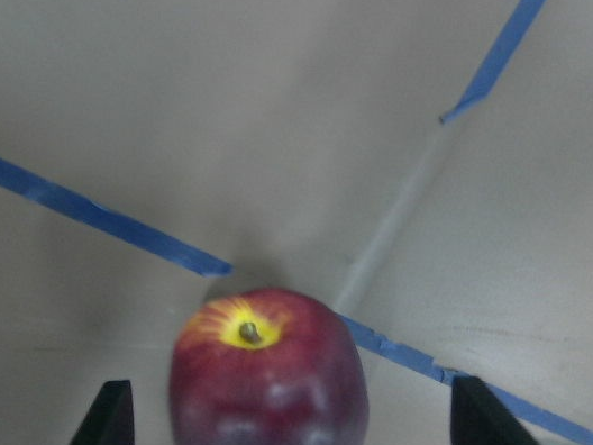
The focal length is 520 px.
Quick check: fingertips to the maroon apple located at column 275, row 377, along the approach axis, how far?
1.5 inches.

